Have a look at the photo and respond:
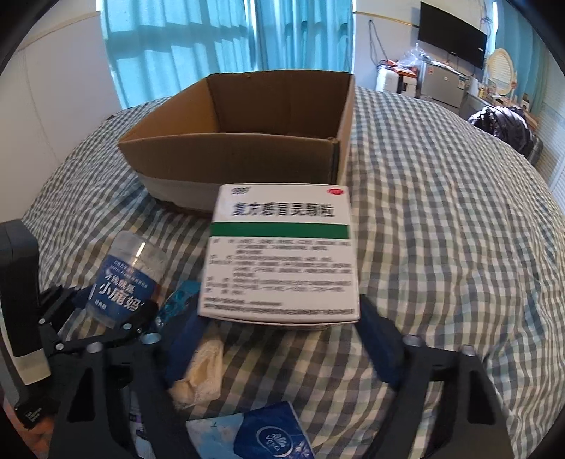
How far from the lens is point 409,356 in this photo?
0.06 meters

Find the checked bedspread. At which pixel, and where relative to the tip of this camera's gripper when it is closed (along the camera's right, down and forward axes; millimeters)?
[441, 230], offset (173, -44, 62)

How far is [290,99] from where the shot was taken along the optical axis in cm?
25.9

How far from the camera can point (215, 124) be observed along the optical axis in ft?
1.03

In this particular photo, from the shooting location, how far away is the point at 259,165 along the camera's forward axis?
142 millimetres

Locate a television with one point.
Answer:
(452, 33)

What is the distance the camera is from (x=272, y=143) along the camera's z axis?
0.407 feet

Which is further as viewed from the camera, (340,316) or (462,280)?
(462,280)

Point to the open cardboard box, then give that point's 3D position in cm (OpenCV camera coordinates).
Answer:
(247, 141), at (-2.2, -6.0, 12.7)

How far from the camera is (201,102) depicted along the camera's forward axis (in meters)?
0.26

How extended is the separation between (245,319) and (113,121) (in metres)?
0.77

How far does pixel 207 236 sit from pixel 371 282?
0.538 feet

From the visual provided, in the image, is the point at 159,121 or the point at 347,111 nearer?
the point at 347,111

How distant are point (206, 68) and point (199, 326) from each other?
1.48 m

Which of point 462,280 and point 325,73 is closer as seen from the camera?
point 462,280

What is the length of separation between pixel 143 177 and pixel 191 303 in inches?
6.81

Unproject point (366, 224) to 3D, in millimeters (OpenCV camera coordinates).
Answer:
(85, -13, 209)

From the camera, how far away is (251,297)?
9.4 centimetres

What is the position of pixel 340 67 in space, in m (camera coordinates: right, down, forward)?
(0.561, -1.637, 1.572)

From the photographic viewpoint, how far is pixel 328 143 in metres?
0.12

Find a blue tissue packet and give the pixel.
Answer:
(272,438)
